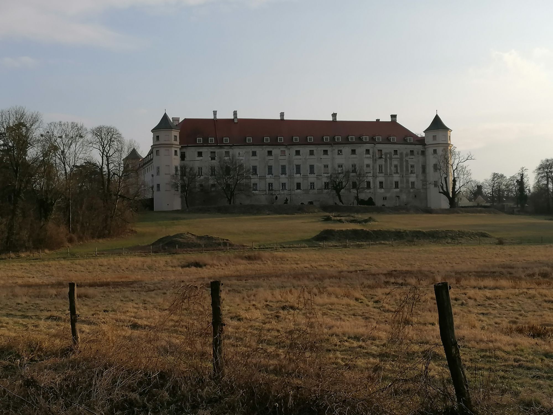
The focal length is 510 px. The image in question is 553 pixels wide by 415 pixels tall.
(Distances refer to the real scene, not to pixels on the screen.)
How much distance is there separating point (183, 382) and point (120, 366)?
94 cm

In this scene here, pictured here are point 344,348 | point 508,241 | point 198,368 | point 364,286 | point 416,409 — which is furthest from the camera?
point 508,241

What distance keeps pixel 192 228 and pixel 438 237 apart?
27.1 m

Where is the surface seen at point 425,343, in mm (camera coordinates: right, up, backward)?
(2835, -2582, -9727)

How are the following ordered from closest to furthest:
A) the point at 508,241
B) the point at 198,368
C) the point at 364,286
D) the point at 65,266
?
the point at 198,368
the point at 364,286
the point at 65,266
the point at 508,241

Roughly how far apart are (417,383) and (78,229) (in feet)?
172

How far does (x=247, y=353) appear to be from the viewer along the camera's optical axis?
7113 millimetres

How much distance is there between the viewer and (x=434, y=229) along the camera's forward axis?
5503cm

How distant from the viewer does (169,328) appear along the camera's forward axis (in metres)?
10.3

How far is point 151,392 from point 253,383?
1.33 meters

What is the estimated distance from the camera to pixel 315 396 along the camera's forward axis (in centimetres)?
587

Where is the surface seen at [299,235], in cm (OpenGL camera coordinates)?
(233, -287, -5278)

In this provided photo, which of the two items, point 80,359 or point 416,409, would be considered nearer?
point 416,409

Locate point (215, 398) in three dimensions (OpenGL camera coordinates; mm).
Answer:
(-739, -2324, -6219)

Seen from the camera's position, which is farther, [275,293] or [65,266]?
[65,266]

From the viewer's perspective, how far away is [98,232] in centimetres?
5519

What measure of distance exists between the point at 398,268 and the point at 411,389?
23446 millimetres

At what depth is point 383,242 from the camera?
1917 inches

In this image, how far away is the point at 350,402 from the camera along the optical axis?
5.64 metres

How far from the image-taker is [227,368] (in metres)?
6.48

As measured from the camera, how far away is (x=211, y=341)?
6.86m

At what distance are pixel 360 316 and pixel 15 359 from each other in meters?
8.86

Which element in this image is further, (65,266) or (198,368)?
(65,266)
